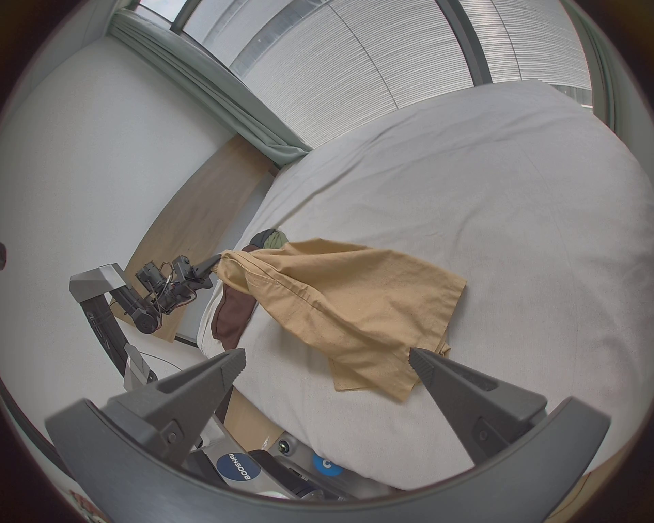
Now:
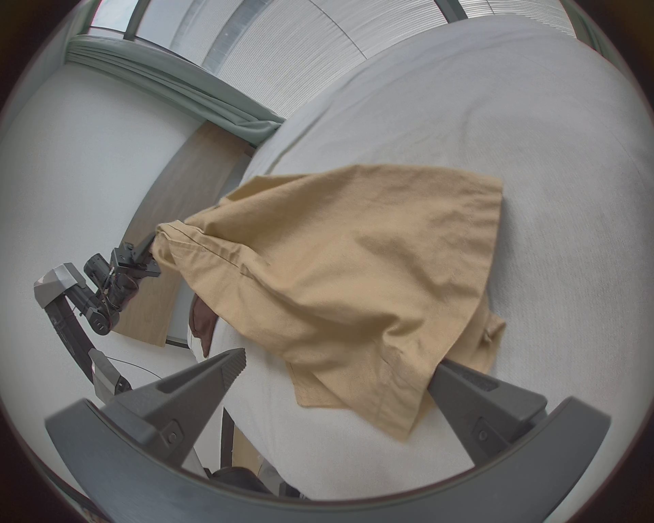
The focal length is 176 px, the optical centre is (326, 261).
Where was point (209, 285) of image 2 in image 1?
[281, 309]
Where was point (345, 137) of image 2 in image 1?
[376, 205]
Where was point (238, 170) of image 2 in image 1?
[261, 187]
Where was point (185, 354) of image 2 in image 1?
[193, 352]
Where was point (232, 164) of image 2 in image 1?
[256, 181]
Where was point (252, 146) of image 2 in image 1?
[277, 166]
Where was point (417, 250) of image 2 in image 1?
[417, 312]
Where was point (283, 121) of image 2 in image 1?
[310, 150]
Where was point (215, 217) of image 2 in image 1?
[291, 263]
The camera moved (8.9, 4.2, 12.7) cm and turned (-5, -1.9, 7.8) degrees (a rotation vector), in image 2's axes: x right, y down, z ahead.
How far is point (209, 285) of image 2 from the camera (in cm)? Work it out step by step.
Same point in image 1: (281, 309)
Lens distortion: too large to triangulate
Estimated depth ≈ 18.9 cm
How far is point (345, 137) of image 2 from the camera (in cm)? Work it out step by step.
Same point in image 1: (376, 205)
Lens distortion: too large to triangulate
Estimated depth ≈ 31.3 cm
